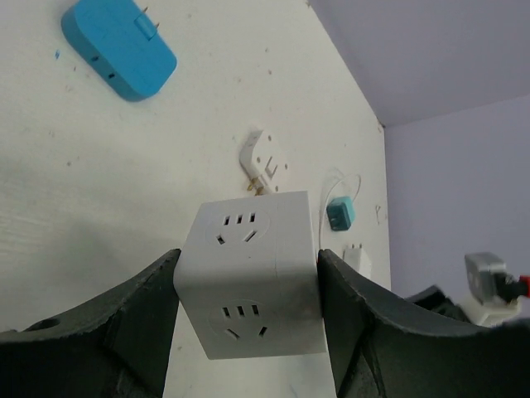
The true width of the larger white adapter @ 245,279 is 5.6 cm.
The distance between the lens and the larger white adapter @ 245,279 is 12.4 cm.
